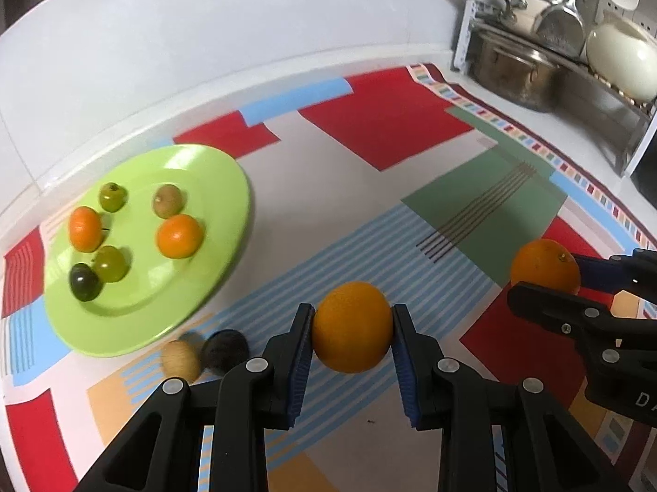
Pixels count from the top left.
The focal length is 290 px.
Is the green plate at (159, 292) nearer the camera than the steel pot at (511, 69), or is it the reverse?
the green plate

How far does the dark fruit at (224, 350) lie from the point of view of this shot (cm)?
13.0 cm

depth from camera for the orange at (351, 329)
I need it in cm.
9.7 cm

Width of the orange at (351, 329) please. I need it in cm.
3.0 cm

